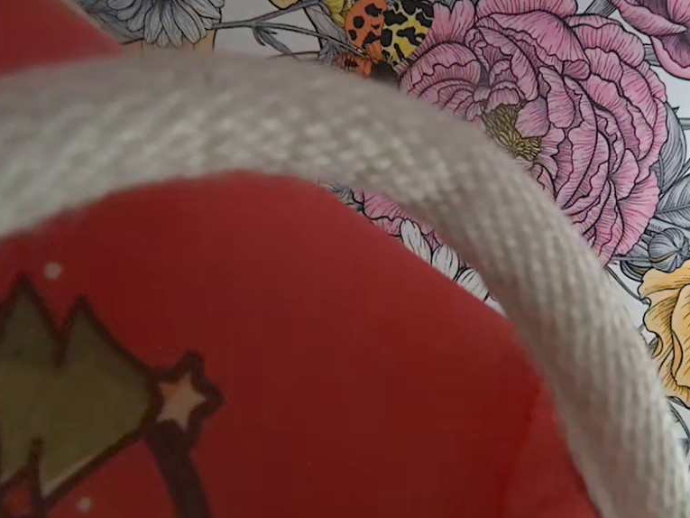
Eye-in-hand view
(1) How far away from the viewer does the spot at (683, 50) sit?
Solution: around 59.0 cm
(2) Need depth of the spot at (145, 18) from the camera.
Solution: around 69.2 cm
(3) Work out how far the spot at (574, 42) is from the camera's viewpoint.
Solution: around 61.3 cm
